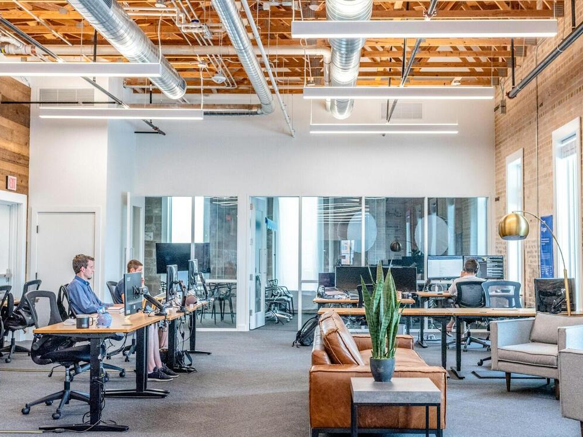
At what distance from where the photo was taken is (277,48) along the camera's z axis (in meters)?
8.32

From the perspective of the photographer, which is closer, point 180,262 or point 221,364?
point 221,364

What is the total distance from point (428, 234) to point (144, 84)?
18.4 feet

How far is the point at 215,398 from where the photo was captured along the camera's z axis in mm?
5841

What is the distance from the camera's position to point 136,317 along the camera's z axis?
5.85 m

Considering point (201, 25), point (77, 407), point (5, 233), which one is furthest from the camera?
point (5, 233)

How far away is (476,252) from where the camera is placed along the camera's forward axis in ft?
36.4

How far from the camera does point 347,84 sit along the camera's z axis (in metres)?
8.45

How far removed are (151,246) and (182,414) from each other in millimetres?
6498

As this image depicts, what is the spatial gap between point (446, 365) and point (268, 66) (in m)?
4.03

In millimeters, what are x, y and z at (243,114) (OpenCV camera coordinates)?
(-807, -1778, 10825)

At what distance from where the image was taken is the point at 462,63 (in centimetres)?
993

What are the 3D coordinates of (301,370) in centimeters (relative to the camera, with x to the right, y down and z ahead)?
(12, 174, 728)

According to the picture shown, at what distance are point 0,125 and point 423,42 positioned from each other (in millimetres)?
6147

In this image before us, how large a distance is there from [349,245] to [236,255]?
2007mm

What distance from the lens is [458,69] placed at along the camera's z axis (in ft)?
33.9

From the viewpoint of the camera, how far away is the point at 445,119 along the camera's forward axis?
36.7 ft

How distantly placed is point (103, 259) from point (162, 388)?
4296 millimetres

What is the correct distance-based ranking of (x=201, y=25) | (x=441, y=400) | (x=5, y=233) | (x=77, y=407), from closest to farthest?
(x=441, y=400)
(x=77, y=407)
(x=201, y=25)
(x=5, y=233)

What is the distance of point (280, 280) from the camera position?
11.8 metres

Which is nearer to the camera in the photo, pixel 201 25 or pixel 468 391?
pixel 468 391

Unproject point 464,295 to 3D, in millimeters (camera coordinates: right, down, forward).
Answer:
(2293, 1016, 8315)

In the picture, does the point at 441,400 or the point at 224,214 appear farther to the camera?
the point at 224,214
